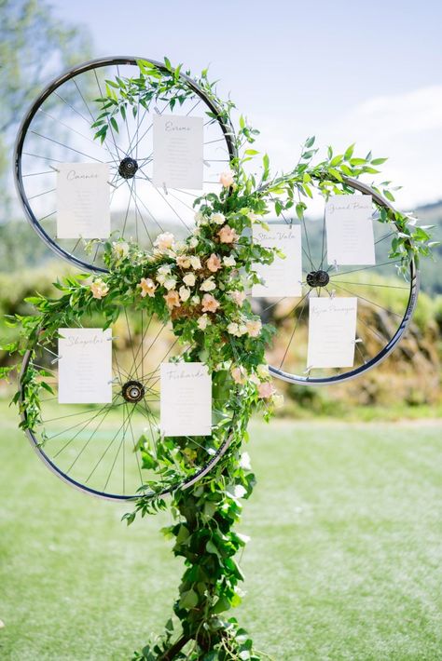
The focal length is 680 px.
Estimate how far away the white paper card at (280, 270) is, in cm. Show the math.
Opposite edges: (275, 224), (275, 299)
Real size ~ 19.4 cm
Apparent size = 299 - 224 = 75 px
Depth = focal length * real size / apparent size = 680 * 19.4 / 75 = 175.9 cm
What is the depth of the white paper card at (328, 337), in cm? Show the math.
Opposite edges: (333, 297), (330, 368)
Real size ~ 18.8 cm
Apparent size = sqrt((333 - 330)**2 + (368 - 297)**2) = 71 px
Depth = focal length * real size / apparent size = 680 * 18.8 / 71 = 180.1 cm
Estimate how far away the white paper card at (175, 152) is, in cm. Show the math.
Opposite edges: (178, 115), (178, 189)
Real size ~ 18.3 cm
Apparent size = 189 - 115 = 74 px
Depth = focal length * real size / apparent size = 680 * 18.3 / 74 = 168.2 cm
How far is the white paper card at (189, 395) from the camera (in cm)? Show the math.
Opposite edges: (185, 362), (185, 436)
Real size ~ 17.9 cm
Apparent size = 436 - 362 = 74 px
Depth = focal length * real size / apparent size = 680 * 17.9 / 74 = 164.5 cm
